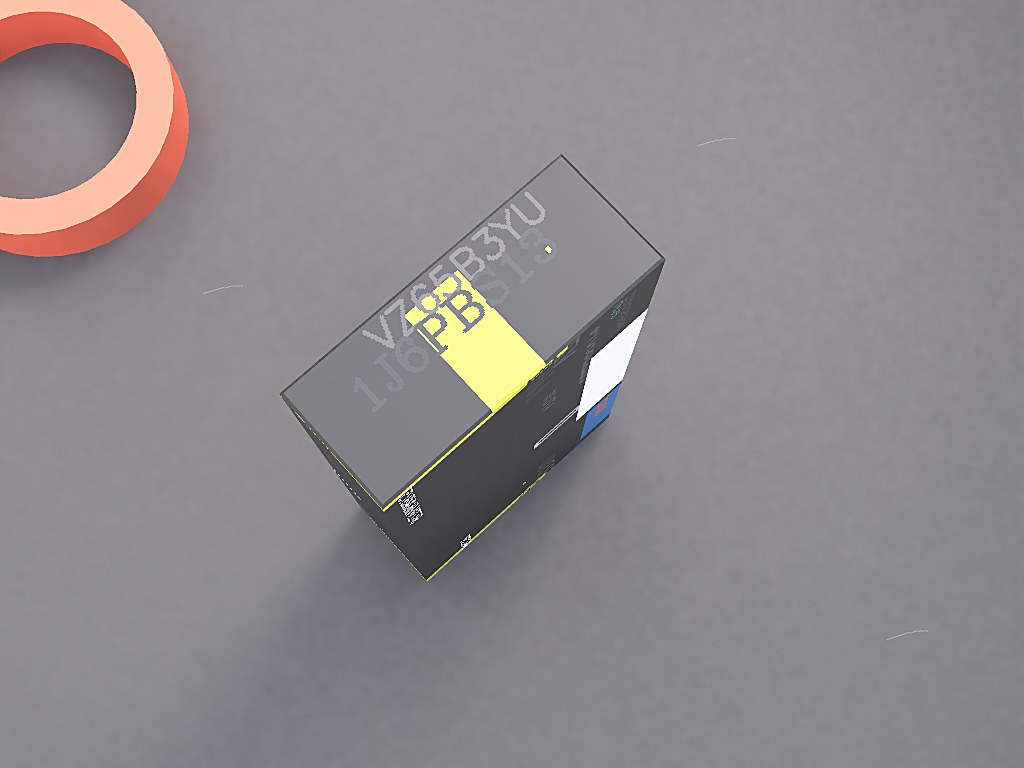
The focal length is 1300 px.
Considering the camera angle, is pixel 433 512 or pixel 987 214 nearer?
pixel 433 512

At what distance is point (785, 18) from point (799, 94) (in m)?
0.03

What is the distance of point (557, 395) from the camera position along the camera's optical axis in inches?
13.82

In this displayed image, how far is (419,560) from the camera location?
1.332ft

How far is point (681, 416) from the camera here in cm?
48.0

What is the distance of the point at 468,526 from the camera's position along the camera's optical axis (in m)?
0.43

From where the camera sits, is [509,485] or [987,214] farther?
[987,214]

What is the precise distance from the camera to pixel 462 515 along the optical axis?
15.67 inches

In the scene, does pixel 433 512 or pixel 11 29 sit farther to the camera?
pixel 11 29

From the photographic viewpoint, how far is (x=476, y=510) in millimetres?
412

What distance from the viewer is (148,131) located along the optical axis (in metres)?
0.48

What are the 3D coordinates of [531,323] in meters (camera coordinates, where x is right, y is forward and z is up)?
(0.005, 0.305, 0.014)

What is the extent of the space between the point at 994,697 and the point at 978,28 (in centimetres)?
26.0

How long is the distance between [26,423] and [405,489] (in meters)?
0.24

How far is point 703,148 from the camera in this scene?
506 mm

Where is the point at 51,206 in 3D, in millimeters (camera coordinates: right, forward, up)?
(-167, 473, 65)

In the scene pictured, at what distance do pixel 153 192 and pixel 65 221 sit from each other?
35 mm

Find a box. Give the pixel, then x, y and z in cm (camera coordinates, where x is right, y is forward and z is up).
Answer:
(483,366), at (-0.7, 30.2, 0.4)
